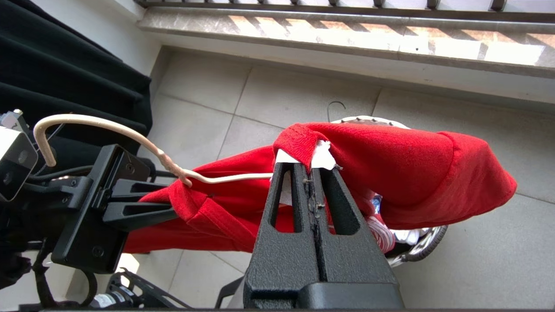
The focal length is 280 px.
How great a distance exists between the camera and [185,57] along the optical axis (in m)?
1.61

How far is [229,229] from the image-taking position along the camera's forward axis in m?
0.21

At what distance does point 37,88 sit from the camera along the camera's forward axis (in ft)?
1.97

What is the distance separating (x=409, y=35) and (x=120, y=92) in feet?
2.51

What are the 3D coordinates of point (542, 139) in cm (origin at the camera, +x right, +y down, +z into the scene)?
(75.4, -4.7, 79.6)

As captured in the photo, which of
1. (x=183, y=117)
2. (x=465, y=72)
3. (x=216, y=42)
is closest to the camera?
(x=465, y=72)

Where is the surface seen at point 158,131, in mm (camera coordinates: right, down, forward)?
(-667, -140, 1597)

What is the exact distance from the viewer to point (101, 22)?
130.5cm

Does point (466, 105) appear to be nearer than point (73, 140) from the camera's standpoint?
No

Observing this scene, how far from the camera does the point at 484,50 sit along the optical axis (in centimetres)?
65.7

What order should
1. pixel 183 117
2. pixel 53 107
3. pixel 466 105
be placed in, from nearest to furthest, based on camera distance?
1. pixel 53 107
2. pixel 466 105
3. pixel 183 117

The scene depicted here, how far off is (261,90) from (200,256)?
805 mm

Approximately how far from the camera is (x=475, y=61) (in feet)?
2.18

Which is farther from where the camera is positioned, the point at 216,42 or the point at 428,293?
the point at 216,42

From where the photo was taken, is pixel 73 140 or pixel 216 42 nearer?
pixel 73 140

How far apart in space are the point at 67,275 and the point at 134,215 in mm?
1813

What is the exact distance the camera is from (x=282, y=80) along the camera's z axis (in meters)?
1.26

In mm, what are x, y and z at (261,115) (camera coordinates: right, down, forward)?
(-71, -180, 1275)

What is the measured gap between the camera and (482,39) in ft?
2.18

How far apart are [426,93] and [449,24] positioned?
0.967 feet

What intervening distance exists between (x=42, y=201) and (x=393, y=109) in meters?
1.00

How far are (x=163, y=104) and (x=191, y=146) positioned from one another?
1.199ft

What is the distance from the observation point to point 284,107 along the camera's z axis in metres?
1.22
